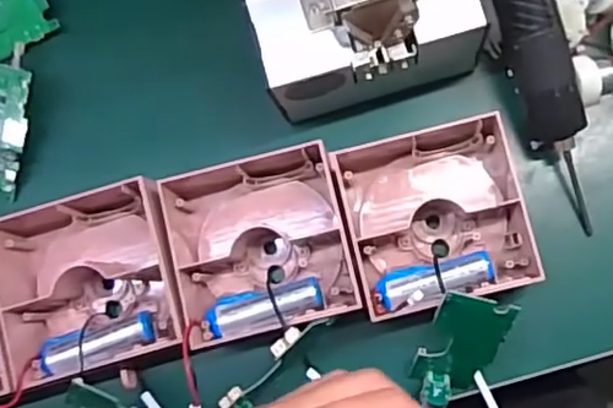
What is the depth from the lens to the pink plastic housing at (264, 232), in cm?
41.8
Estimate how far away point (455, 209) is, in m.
0.398
